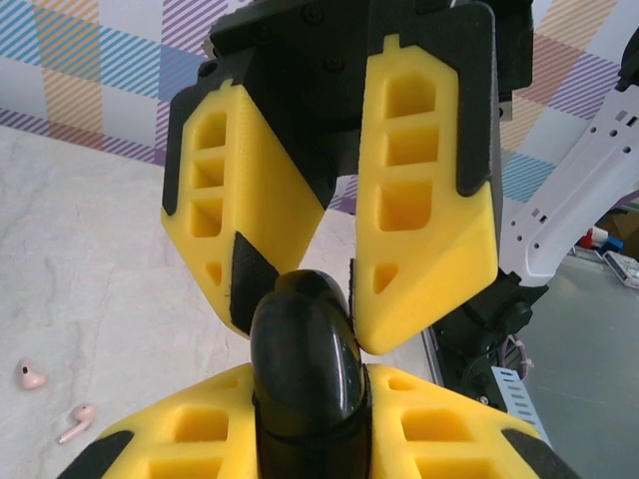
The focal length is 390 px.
Q: How far away does the black case at pixel 303,329 sit from the point where this was shot? Answer in a sentence.
A: The black case at pixel 303,329 appears at a camera distance of 6.8 cm.
Q: How far away does the spot at pixel 613,427 sit from the point where this was shot? Answer in a sentence.
A: The spot at pixel 613,427 sits 49.4 cm from the camera.
Q: Find the depth of the table at pixel 100,298. Answer in a sentence.
A: The distance from the camera to the table at pixel 100,298 is 41.4 cm.
Q: The spot at pixel 591,60 nearer to the lens than the spot at pixel 196,461? (yes/no)
A: No
